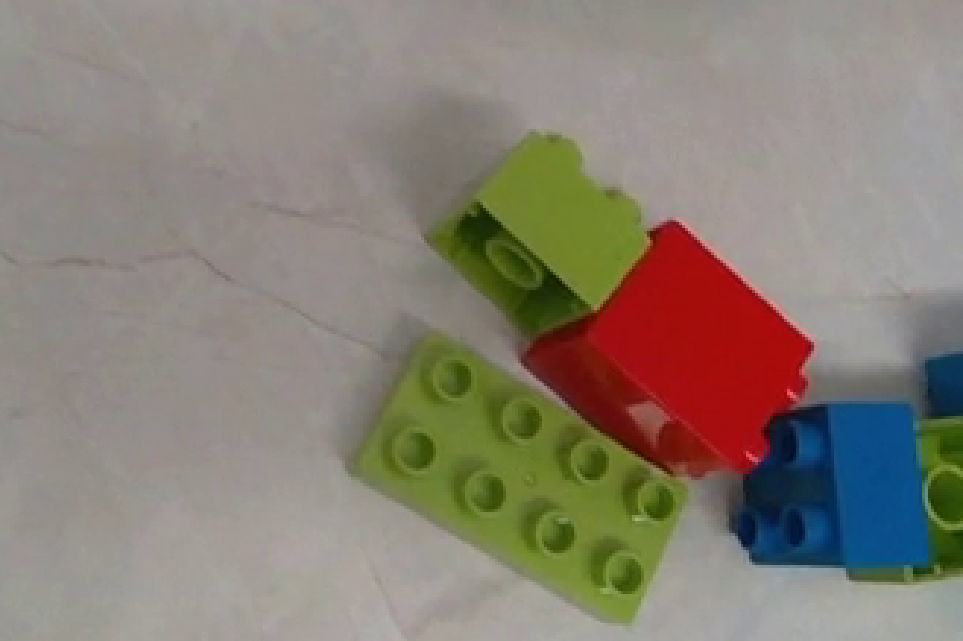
Q: Turn the image a quarter turn anticlockwise: which of the small lime brick seen at (540,220) or the red brick seen at (671,346) is then nearer the left-hand edge?
[1] the red brick
[2] the small lime brick
A: 2
Q: If objects were handed over in order from the top of the image to the bottom, which of the small lime brick seen at (540,220) or the red brick seen at (671,346) would be handed over first?
[1] the small lime brick
[2] the red brick
A: 1
Q: Looking at the front of a transparency of this image, is the blue brick seen at (829,484) on the left or right of the small lime brick seen at (540,220)?
[1] left
[2] right
A: 2
Q: Which way does the blue brick seen at (829,484) slide in the picture if it's pulled toward the small lime brick seen at (540,220), right or left?
[1] left
[2] right
A: 1
Q: Which half of the photo would you search to find the red brick seen at (671,346), left or right?
[1] left
[2] right
A: 2
